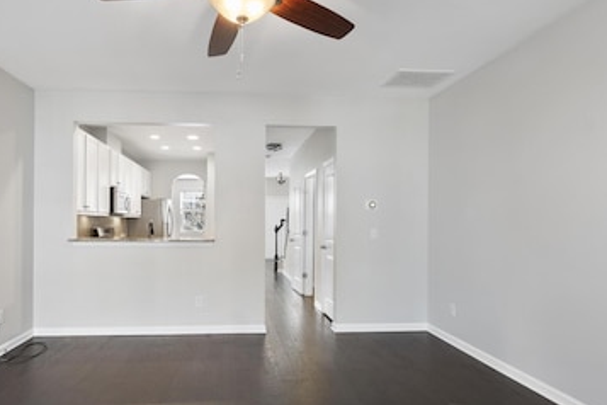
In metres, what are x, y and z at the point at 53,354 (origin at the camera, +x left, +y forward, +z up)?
(2.19, 2.92, -1.33)

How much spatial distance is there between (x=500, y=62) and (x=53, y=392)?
164 inches

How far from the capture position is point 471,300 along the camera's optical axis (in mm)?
3562

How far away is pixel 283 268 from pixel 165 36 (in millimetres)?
6862

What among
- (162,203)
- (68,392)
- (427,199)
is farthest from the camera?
(162,203)

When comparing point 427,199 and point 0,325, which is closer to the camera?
point 0,325

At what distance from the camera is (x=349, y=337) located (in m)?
3.88

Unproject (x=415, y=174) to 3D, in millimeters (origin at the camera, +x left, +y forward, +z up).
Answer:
(-1133, 4268, 284)

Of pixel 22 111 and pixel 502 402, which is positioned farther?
pixel 22 111

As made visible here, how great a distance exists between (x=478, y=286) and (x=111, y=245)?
3.45 metres

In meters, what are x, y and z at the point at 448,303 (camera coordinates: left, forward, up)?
(-1.35, 3.90, -1.01)

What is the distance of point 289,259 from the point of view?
743cm

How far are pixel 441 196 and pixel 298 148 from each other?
302cm

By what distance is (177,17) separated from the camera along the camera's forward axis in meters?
2.31

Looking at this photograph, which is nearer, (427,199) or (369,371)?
(369,371)

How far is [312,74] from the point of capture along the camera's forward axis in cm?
338

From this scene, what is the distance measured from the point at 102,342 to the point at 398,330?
3009 millimetres

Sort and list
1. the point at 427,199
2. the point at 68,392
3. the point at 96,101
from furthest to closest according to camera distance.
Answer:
the point at 427,199 → the point at 96,101 → the point at 68,392

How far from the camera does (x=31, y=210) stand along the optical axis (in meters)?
3.34

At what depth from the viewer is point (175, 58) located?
9.53 feet

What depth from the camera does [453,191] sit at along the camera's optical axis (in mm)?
3868

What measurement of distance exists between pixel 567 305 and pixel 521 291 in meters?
0.38

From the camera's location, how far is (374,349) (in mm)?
3552
